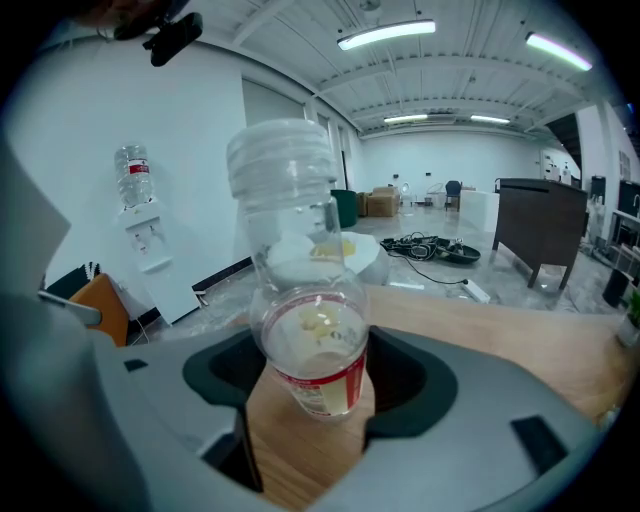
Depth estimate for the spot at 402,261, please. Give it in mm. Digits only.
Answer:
1223
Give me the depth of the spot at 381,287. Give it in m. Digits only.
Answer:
0.266
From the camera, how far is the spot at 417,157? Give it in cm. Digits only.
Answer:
384.0
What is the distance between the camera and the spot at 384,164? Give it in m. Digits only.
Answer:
4.472
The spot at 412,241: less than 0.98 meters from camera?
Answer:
Nope
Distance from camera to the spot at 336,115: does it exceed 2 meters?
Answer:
Yep
